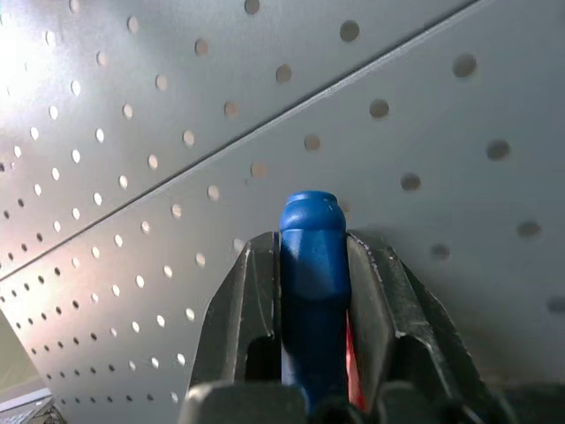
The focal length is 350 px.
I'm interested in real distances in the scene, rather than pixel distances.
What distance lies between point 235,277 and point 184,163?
0.08 metres

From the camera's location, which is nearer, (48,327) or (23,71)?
(23,71)

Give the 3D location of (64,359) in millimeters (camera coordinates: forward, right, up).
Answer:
(236, -150, -101)

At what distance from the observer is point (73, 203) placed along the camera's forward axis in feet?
0.61

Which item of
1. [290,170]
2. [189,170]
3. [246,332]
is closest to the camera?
[246,332]

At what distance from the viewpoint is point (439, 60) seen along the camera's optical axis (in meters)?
0.10

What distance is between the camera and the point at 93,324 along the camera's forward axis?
208 mm

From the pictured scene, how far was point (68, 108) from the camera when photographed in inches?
6.57

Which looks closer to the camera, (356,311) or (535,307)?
(356,311)

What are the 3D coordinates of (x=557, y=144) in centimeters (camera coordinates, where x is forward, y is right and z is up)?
(8.9, 7.2, 1.8)

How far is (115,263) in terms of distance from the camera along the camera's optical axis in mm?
183

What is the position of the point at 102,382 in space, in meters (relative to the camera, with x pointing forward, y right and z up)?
(0.220, -0.115, -0.108)

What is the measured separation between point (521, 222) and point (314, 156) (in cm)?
6.6

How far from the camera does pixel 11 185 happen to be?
20.8 centimetres

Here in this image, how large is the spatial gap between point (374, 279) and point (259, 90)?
3.16 inches

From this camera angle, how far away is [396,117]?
0.344 ft

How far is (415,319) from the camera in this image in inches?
2.54

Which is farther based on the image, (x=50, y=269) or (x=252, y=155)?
(x=50, y=269)

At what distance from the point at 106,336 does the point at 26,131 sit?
0.410 feet

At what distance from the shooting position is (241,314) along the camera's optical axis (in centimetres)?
6.6

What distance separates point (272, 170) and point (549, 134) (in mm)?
84

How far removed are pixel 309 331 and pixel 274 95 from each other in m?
0.08

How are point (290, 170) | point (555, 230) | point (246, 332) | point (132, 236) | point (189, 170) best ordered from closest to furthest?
point (246, 332)
point (555, 230)
point (290, 170)
point (189, 170)
point (132, 236)
